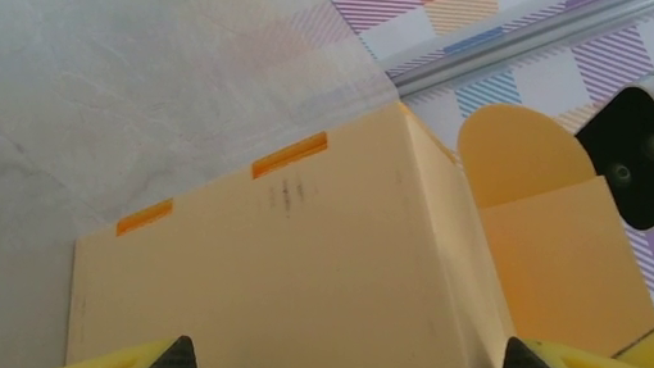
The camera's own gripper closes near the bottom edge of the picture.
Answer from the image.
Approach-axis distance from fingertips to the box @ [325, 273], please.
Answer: Around 1.6 centimeters to go.
